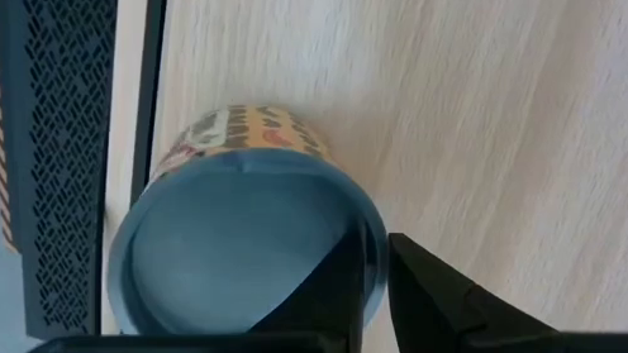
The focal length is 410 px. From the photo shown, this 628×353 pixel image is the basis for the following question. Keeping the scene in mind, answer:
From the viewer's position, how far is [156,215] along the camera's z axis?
111 mm

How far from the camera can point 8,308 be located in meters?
1.477

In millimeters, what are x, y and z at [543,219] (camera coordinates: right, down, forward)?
(82, 15, 142)

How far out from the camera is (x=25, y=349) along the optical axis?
1.520m

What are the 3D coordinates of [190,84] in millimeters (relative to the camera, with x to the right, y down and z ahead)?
(-45, -34, 153)

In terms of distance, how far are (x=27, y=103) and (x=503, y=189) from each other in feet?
1.923

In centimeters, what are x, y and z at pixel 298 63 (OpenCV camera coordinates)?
(-0.5, -3.9, 14.3)

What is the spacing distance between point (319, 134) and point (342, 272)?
0.237ft

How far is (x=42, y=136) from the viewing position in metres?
0.540

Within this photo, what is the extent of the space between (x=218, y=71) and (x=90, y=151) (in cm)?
45.7

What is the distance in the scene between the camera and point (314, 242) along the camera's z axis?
0.377 feet

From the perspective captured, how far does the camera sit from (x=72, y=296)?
1.990 ft

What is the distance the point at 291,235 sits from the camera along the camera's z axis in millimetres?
115

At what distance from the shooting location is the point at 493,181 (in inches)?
5.58

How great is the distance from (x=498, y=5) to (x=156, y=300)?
5.35 inches

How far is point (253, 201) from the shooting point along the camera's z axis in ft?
0.367

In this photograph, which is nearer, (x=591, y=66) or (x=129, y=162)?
(x=591, y=66)

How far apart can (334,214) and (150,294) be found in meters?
0.056

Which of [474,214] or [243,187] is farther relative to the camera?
[474,214]

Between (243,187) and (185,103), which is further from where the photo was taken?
(185,103)

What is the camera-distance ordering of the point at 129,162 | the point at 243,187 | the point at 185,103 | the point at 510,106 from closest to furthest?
the point at 243,187 → the point at 510,106 → the point at 185,103 → the point at 129,162

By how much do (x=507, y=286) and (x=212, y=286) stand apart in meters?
0.108

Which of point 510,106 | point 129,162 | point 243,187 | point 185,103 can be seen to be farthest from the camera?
point 129,162
